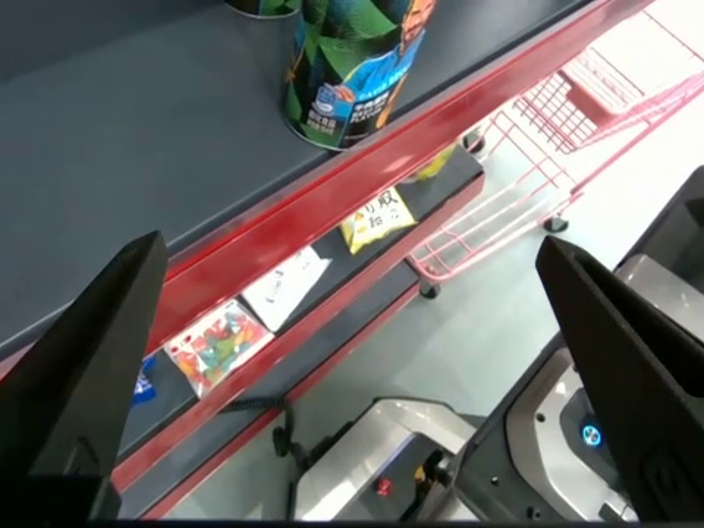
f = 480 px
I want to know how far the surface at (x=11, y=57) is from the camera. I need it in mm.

263 millimeters.

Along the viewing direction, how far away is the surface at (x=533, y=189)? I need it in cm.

173.7 centimeters.

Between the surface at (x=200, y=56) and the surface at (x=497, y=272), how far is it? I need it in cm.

137.9 centimeters.

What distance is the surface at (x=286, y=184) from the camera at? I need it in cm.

27.1 centimeters.

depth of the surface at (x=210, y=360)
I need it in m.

0.600 meters.

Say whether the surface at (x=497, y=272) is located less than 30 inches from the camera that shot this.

No.

